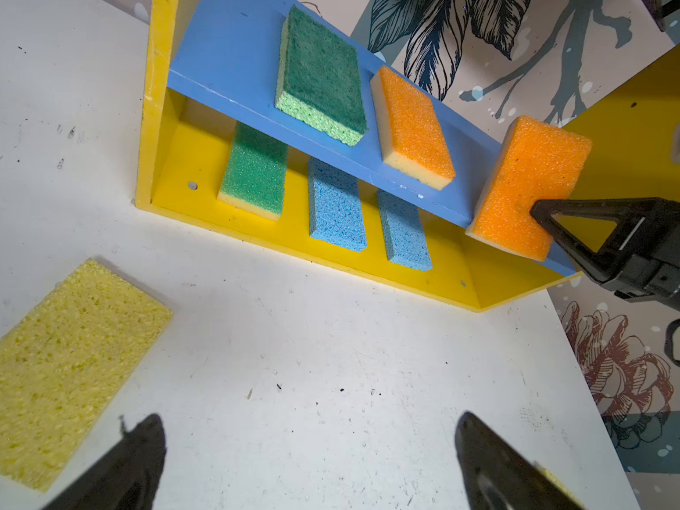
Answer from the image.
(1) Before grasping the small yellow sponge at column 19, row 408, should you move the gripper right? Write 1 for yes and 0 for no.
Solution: 0
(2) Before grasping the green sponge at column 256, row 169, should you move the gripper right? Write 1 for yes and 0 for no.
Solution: 0
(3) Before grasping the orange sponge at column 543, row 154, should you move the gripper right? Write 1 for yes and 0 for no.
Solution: 1
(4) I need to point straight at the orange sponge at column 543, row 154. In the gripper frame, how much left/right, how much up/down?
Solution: Right 23 centimeters, then up 4 centimeters.
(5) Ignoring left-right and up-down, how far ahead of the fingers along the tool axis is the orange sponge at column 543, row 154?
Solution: 23 centimeters.
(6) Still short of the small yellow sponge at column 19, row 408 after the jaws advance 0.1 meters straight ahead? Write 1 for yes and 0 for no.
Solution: 0
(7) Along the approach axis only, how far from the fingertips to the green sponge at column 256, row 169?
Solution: 28 centimeters.
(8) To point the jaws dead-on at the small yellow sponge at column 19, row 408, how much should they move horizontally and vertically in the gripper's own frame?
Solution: Left 17 centimeters, then down 7 centimeters.
